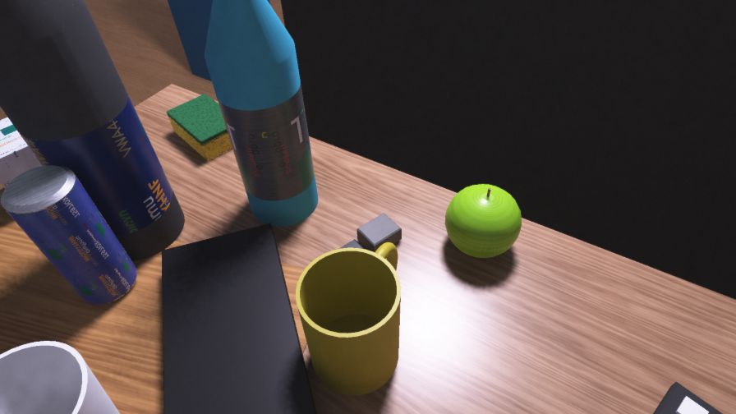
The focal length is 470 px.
Depth of the mug at pixel x=351, y=306 from the viewer?
(A) 237 millimetres
(B) 413 millimetres
-> (B) 413 millimetres
From the camera's point of view, is the block at pixel x=379, y=232 or the spot at x=200, y=134 farther away?
(A) the block at pixel x=379, y=232
(B) the spot at x=200, y=134
-> (B) the spot at x=200, y=134
i need the depth for the can at pixel x=70, y=232
(A) 372 millimetres
(B) 217 millimetres
(C) 127 millimetres
-> (A) 372 millimetres
What is the depth value of the spot at x=218, y=405?
(A) 1271 millimetres
(B) 344 millimetres
(C) 822 millimetres
(D) 531 millimetres
-> (B) 344 millimetres
How far is the sponge at pixel x=201, y=126 from me, looking through this camera?
(A) 1762 millimetres
(B) 580 millimetres
(C) 1011 millimetres
(D) 3072 millimetres
-> (B) 580 millimetres
Of the spot at x=351, y=50 and the spot at x=397, y=357, which one is farther from the camera?
(A) the spot at x=351, y=50
(B) the spot at x=397, y=357
-> (A) the spot at x=351, y=50
How far back from the lens is the spot at x=42, y=383?
(A) 170 millimetres
(B) 598 millimetres
(C) 319 millimetres
-> (C) 319 millimetres
